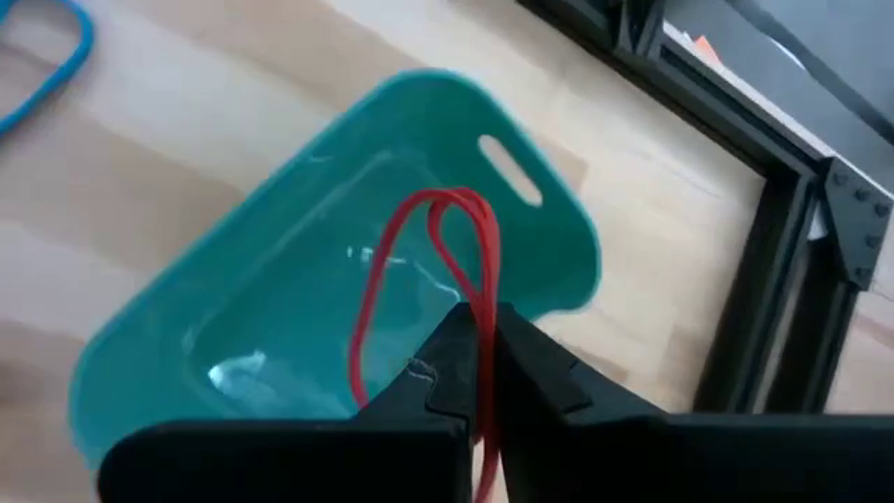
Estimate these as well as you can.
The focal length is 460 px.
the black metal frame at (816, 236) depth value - 26.4 centimeters
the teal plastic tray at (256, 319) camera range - 18.3 centimeters
